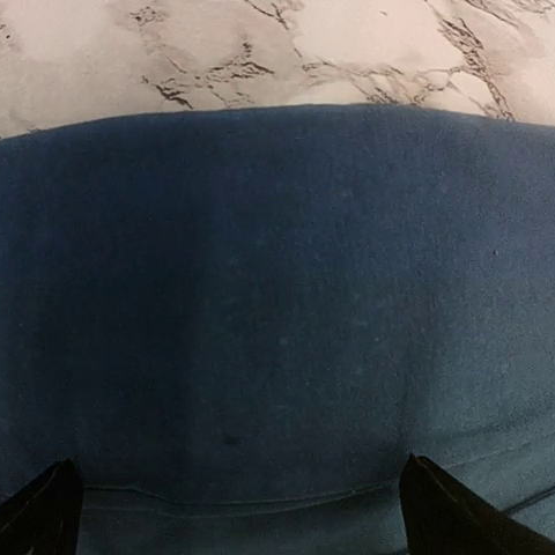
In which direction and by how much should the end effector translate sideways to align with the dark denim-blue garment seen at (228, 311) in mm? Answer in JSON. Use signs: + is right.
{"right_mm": -3}
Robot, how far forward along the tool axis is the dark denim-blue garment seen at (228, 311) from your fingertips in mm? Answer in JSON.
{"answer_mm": 22}
